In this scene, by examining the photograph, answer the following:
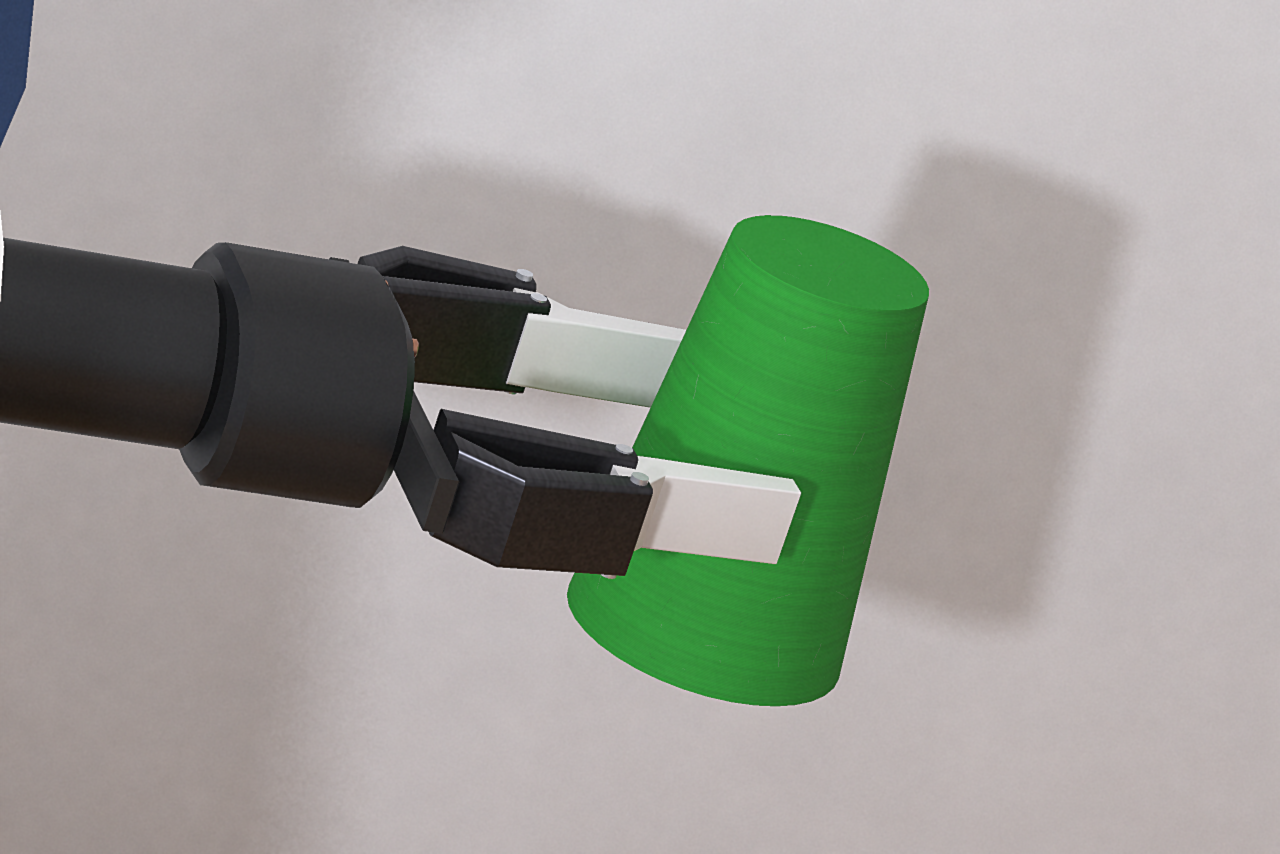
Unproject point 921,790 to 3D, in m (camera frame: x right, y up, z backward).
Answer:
(0.090, -0.117, -1.602)

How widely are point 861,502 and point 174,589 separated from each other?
338 millimetres

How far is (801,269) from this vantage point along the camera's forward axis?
128.4 centimetres

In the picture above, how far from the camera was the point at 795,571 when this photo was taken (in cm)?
129.6

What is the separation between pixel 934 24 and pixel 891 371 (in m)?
0.239

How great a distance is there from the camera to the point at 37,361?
1.222 metres

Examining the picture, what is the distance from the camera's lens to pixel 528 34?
1498 millimetres

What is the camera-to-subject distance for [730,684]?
1303mm

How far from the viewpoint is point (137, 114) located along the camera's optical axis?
1505mm

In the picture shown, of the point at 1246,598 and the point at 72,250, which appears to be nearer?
the point at 72,250

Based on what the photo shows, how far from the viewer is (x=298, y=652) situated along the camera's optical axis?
1577 millimetres

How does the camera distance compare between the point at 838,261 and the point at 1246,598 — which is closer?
the point at 838,261

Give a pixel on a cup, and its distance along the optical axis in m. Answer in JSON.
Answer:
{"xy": [781, 406], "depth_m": 1.280}

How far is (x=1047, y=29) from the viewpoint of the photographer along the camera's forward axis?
1.501 meters

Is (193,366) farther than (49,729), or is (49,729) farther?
(49,729)

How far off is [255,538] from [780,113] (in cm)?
21.5

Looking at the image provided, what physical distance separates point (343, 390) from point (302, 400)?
1.1 centimetres

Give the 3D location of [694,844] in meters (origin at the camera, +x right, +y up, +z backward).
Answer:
(0.018, -0.135, -1.607)
